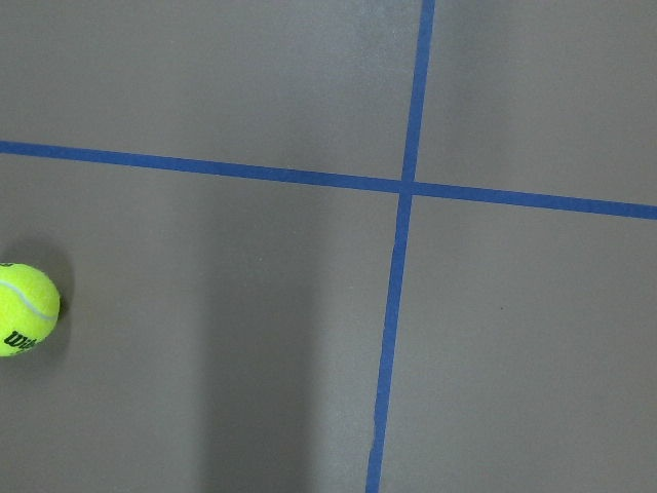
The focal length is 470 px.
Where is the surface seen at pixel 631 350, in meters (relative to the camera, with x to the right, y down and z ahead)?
(0.227, 0.079, 0.353)

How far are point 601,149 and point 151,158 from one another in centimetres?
34.6

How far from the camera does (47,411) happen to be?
0.39m

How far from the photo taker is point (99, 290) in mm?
382

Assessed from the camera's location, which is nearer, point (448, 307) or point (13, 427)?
point (448, 307)

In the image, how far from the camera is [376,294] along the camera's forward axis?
0.37 meters

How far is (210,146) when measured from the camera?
37.6 cm

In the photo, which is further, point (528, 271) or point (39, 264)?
point (39, 264)

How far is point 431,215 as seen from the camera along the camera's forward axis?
363mm

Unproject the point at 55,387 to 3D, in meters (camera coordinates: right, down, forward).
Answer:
(-0.222, 0.116, 0.384)

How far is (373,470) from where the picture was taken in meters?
0.37

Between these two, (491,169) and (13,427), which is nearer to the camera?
(491,169)

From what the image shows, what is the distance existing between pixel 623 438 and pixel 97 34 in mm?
517

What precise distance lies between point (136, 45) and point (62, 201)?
0.14m

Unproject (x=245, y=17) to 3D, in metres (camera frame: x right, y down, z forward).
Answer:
(-0.065, -0.179, 0.373)

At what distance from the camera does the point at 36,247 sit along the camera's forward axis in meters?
0.39

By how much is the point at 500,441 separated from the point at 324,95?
11.74 inches

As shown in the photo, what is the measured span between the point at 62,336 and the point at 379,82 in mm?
325

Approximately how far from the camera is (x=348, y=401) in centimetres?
36.8

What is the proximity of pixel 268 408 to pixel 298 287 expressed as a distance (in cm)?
9.8

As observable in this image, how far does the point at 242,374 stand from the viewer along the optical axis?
1.226 feet
